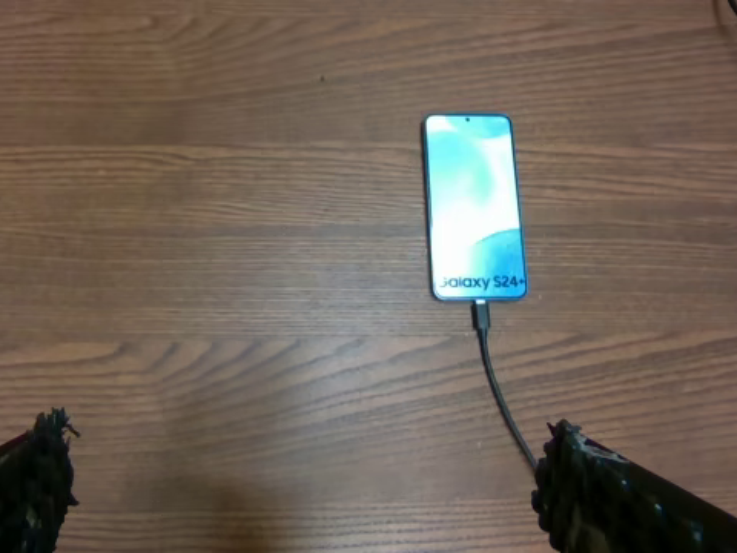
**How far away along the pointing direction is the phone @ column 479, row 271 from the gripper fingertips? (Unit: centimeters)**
28.5

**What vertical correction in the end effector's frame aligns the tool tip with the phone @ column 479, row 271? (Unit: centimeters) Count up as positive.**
-9.6

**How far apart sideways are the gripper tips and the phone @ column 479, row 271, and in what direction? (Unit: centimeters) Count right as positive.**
+13.2

